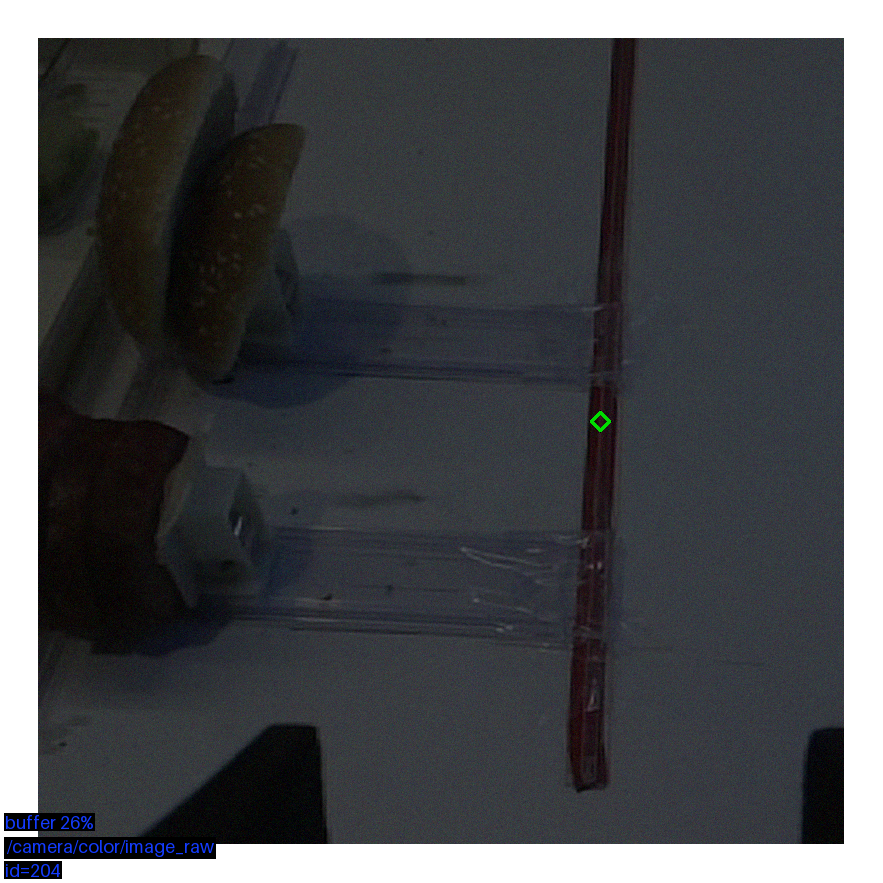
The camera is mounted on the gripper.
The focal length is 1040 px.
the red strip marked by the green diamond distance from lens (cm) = 37.6
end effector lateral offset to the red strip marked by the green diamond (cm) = right: 1.5
